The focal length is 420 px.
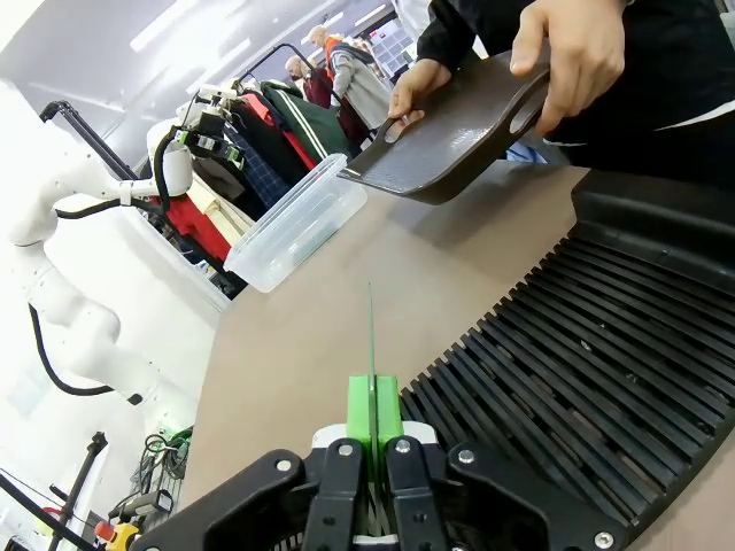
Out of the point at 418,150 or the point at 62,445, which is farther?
the point at 62,445

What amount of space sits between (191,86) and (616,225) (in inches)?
219.98

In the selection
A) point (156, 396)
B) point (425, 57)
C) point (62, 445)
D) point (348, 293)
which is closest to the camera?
point (348, 293)

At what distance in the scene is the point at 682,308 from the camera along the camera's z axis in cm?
17.5

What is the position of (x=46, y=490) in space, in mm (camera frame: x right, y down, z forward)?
(-1847, 1183, 1639)

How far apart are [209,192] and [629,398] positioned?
1948 millimetres

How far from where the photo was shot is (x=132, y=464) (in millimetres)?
1137

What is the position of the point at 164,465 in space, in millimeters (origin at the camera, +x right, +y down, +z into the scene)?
(-462, 410, 801)

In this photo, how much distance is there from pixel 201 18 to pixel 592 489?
14.374ft

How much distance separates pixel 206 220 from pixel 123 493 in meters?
1.402

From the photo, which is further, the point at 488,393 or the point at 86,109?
the point at 86,109

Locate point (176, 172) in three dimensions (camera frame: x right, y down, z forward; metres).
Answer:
(-0.432, -0.251, 0.843)

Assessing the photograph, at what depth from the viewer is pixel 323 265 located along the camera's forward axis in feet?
2.324

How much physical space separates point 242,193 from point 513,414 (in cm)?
190.9

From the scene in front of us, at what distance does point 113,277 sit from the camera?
1725 mm

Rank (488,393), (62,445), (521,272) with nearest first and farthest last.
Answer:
(488,393) → (521,272) → (62,445)

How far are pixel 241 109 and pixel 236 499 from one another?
200.5 cm

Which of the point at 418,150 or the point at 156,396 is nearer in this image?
the point at 418,150

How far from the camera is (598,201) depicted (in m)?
0.248

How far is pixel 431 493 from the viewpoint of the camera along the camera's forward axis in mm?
88

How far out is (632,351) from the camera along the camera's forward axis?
181 mm

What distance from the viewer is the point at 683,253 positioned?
0.190 m

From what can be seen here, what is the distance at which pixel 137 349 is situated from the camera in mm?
1805
